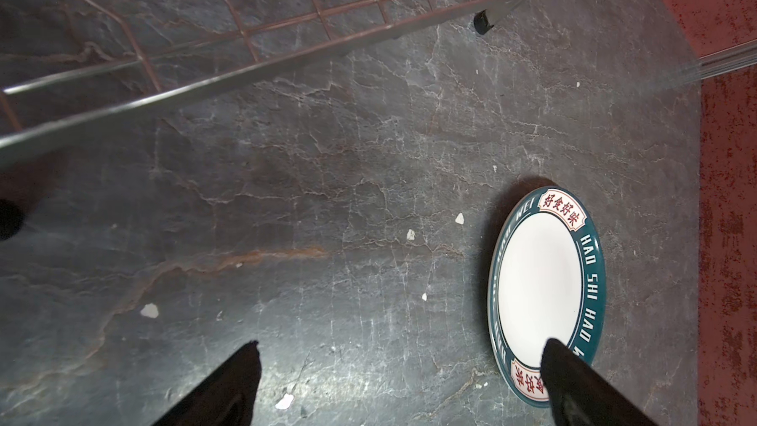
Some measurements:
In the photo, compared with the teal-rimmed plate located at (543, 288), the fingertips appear lower.
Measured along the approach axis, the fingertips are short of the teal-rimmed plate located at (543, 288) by 14.3 cm.
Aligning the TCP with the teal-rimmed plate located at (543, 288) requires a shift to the right.
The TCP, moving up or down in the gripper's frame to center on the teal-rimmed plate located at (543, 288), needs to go 10.9 cm down.
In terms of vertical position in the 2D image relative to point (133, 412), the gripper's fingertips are further up.
